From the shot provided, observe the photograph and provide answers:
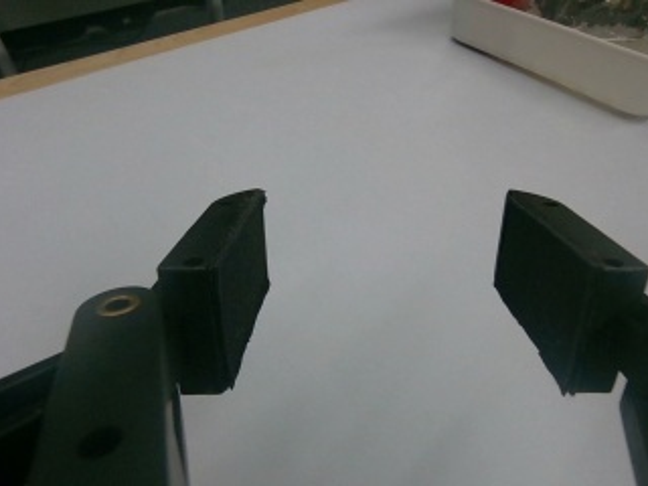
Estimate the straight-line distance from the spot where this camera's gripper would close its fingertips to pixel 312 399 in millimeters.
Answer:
105

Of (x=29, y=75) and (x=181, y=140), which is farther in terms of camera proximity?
(x=29, y=75)

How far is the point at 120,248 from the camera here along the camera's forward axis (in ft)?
0.79

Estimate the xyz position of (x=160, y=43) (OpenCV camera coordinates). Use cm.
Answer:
(-15.8, -19.5, 44.1)

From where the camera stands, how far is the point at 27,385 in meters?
0.07

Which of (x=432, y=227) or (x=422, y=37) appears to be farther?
(x=422, y=37)

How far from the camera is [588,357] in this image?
0.08 metres

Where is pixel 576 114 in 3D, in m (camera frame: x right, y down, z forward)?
(0.213, -0.109, 0.354)

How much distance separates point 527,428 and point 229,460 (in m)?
0.12

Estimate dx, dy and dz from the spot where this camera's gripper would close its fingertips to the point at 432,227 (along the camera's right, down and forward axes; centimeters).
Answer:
(5.2, -0.4, 14.9)

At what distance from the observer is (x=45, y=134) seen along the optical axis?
31.0cm

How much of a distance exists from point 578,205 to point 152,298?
27.8 cm

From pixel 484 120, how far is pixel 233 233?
0.31 meters

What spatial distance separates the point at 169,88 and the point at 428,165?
0.21 meters

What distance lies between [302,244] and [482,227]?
0.11 metres

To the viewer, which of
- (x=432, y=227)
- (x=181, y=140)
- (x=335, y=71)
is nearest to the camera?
(x=432, y=227)

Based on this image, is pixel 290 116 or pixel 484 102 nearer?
pixel 290 116

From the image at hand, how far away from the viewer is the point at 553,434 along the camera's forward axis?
174 mm

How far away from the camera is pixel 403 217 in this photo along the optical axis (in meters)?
0.26

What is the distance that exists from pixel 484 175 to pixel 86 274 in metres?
0.24

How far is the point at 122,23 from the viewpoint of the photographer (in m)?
1.92

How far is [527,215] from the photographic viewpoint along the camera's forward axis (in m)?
0.09

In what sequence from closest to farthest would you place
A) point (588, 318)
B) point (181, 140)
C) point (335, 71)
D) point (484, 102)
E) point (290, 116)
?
point (588, 318), point (181, 140), point (290, 116), point (484, 102), point (335, 71)

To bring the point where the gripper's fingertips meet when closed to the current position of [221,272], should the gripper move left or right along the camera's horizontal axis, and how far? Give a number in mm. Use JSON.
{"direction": "left", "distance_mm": 31}

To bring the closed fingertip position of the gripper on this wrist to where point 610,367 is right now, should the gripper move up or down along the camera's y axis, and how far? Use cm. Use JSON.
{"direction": "down", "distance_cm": 2.8}

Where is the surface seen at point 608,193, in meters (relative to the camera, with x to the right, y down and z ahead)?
(0.193, -0.034, 0.283)

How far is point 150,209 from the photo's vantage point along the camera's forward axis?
10.28 inches
